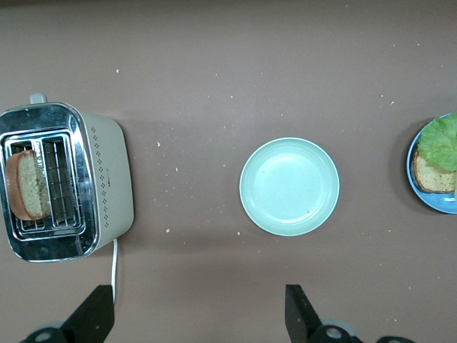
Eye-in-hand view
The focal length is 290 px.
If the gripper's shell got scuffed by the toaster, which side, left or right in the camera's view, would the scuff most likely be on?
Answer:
Left.
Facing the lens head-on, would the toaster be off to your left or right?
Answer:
Right.
